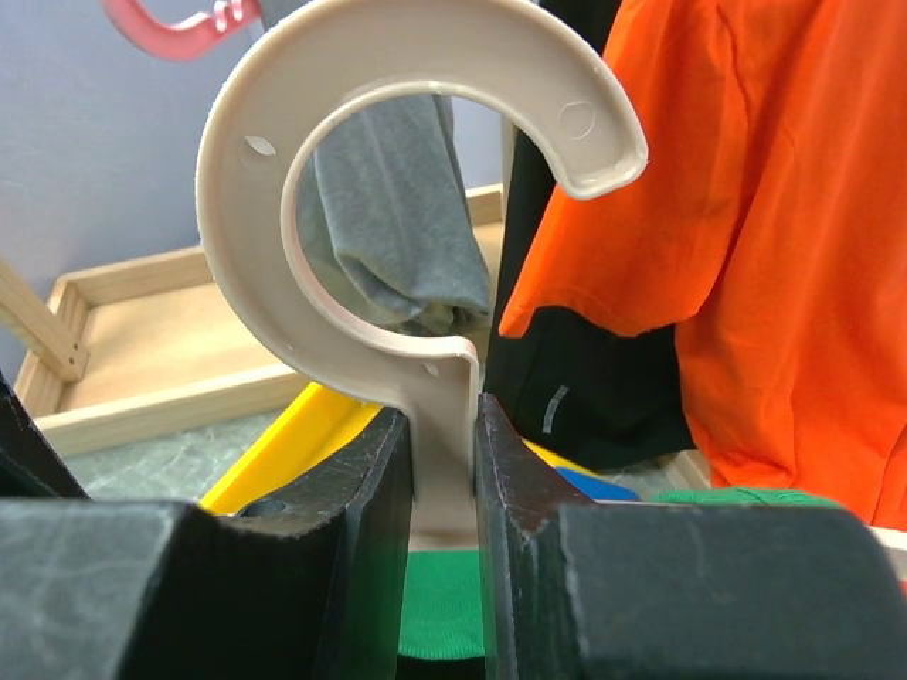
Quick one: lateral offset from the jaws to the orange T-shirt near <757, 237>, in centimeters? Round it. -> 17 cm right
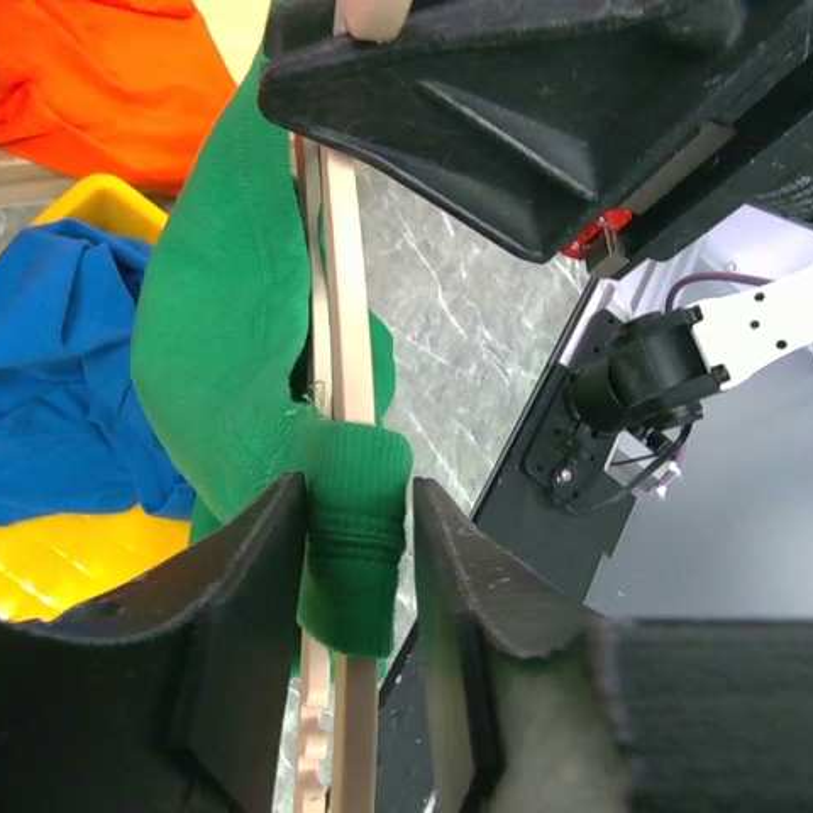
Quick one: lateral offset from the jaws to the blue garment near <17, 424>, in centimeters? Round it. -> 23 cm left
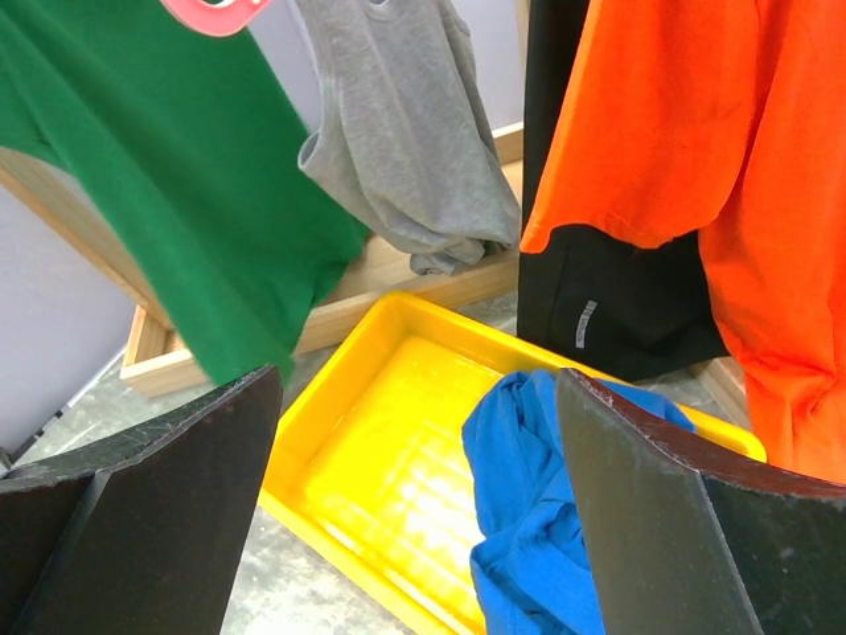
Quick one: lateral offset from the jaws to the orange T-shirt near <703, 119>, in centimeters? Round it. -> 16 cm right
